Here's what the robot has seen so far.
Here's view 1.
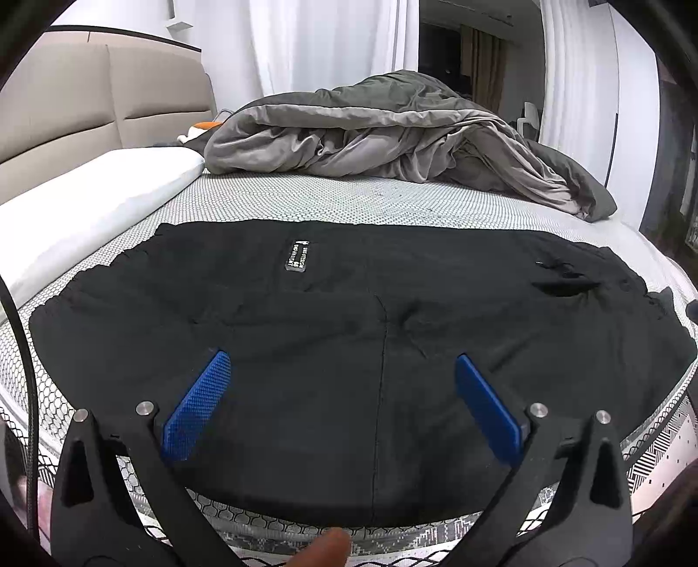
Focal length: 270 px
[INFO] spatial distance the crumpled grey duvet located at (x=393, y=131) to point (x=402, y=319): 25.6 inches.
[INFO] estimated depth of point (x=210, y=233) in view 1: 14.8 inches.
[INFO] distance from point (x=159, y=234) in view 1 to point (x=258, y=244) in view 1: 7.4 inches.
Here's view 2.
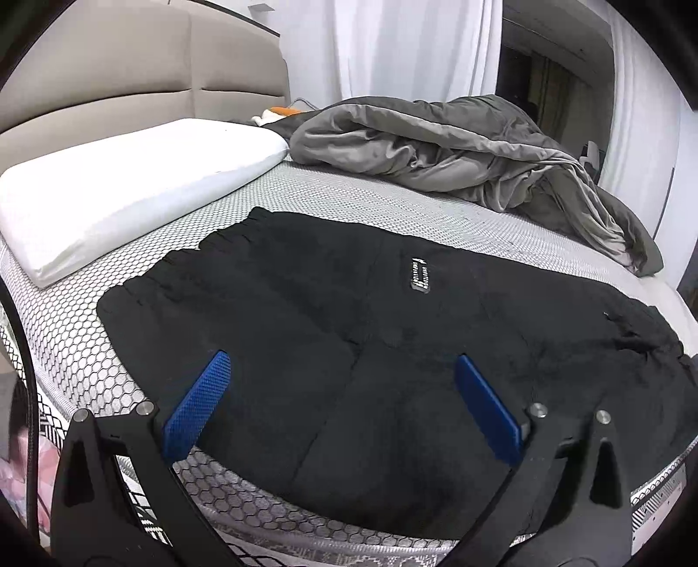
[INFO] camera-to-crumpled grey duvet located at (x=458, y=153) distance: 26.3 inches.
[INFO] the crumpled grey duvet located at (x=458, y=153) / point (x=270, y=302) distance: 27.4 inches.
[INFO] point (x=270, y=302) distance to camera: 9.6 inches.
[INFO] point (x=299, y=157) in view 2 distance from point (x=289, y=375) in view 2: 29.4 inches.
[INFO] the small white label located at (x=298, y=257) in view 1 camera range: 13.1 inches.
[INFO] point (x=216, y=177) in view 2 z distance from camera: 18.3 inches.
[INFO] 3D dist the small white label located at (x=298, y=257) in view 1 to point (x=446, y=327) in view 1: 7.5 inches.
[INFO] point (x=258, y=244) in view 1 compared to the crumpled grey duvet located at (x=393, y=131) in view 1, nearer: Point (x=258, y=244) in view 1.
